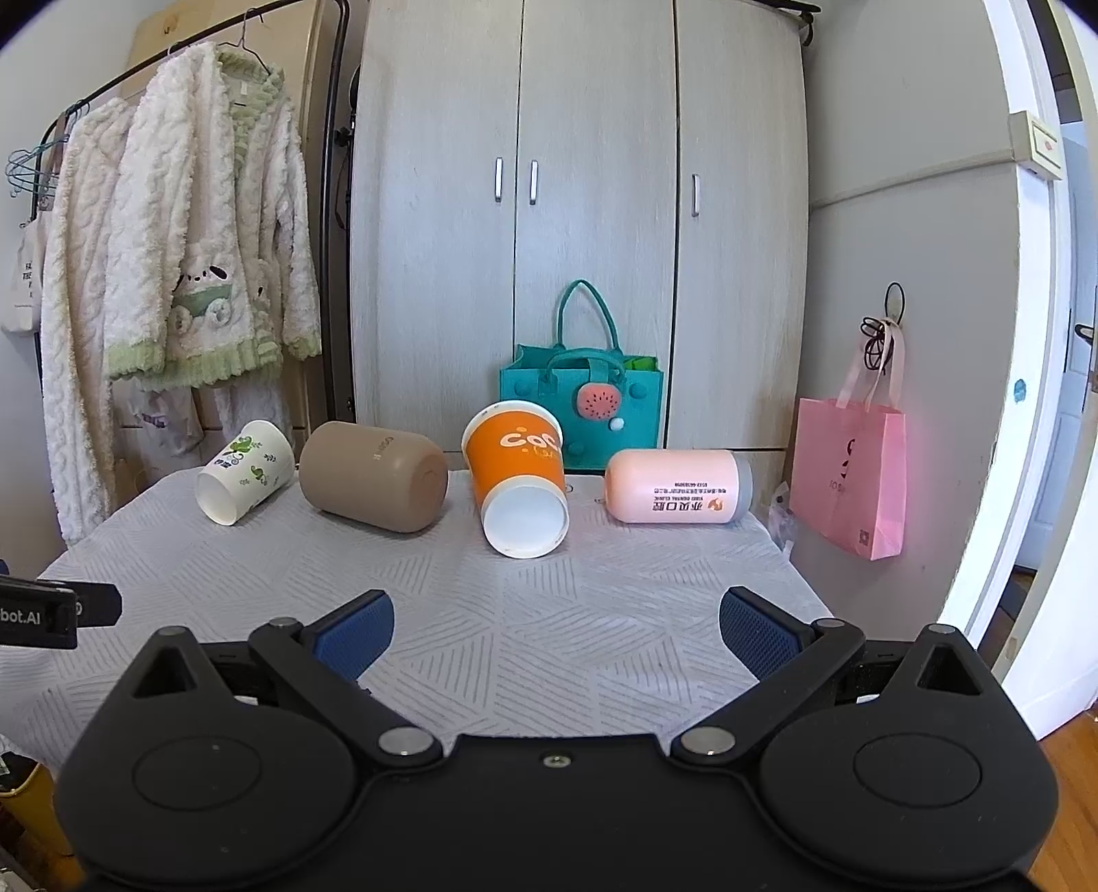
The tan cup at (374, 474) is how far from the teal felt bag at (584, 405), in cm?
58.7 cm
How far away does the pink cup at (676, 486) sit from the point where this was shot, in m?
0.389 m
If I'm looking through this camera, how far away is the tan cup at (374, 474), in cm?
35.2 cm
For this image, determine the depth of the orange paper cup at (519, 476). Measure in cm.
34.6 cm
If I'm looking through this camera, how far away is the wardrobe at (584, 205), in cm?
96.6 cm
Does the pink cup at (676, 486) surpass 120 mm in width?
no
